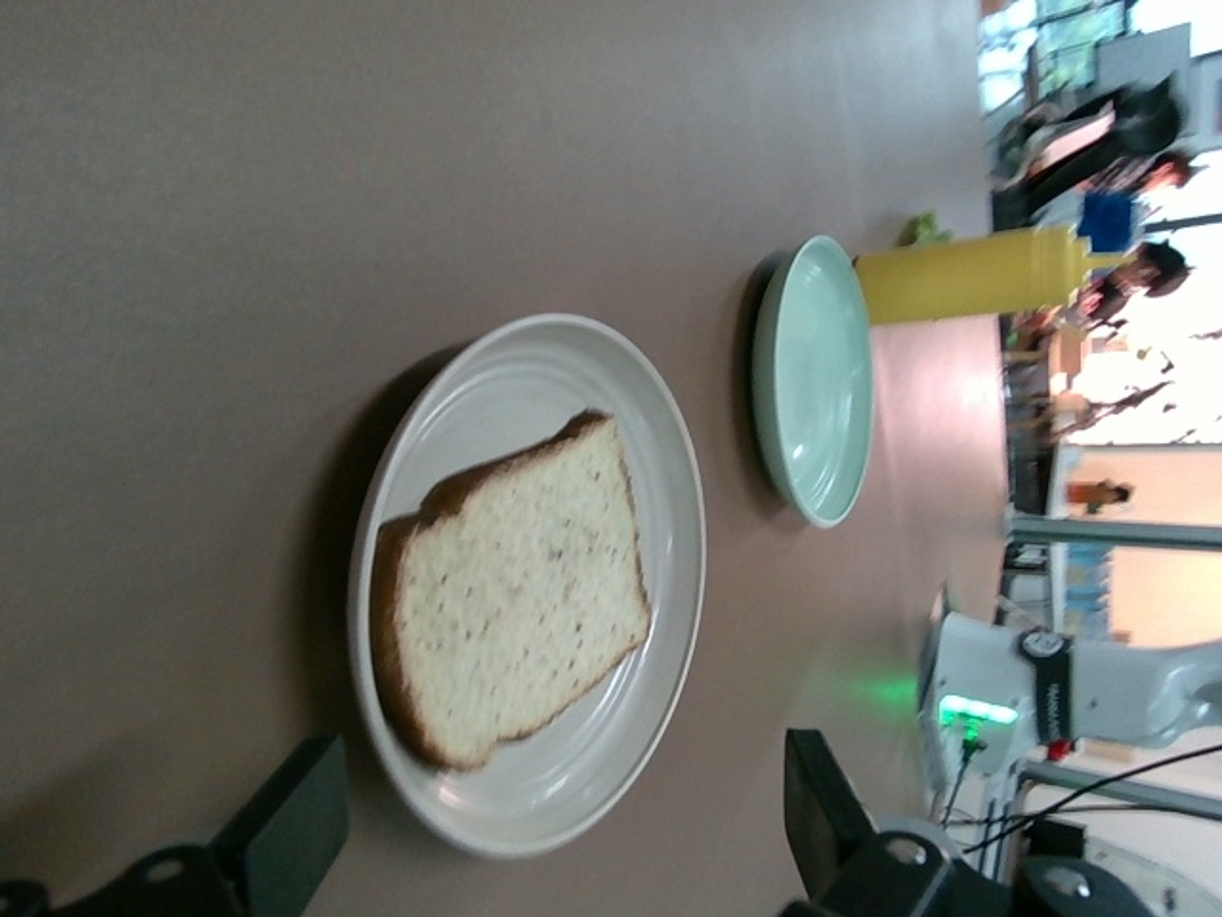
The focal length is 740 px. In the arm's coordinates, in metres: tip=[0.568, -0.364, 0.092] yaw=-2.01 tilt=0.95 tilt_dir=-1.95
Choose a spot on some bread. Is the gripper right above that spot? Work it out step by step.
Bread: at (516, 595)
Going straight down, the gripper lands at: (346, 678)
Offset right in the picture ~ 0.071 m
Offset up in the picture ~ 0.011 m
Picture right, in the arm's axes = (cos(yaw), sin(yaw)) = (cos(-2.01), sin(-2.01)) = (-0.425, -0.905)
Picture up, in the arm's axes = (-sin(yaw), cos(yaw)) = (0.905, -0.425)
Move = offset right * picture right + offset up * picture up = 0.071 * (-0.425, -0.905) + 0.011 * (0.905, -0.425) = (-0.020, -0.069) m
New position = tip + move = (0.568, -0.364) + (-0.020, -0.069) = (0.548, -0.433) m
Distance to move = sqrt((-0.020)**2 + (-0.069)**2) = 0.072 m
Lined up (within 0.02 m)? 0.072 >= 0.02, so no
